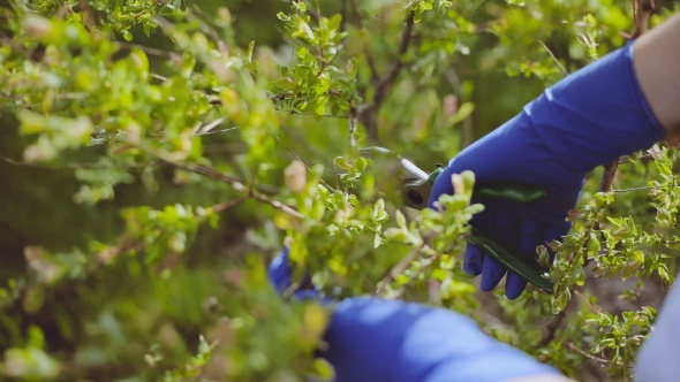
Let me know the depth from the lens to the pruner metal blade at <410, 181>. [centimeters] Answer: around 76.7 cm
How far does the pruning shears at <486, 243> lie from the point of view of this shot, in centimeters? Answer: around 72.1 cm
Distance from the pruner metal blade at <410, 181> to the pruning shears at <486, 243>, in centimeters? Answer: around 9.0 cm
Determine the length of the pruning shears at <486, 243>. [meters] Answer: around 0.183 m
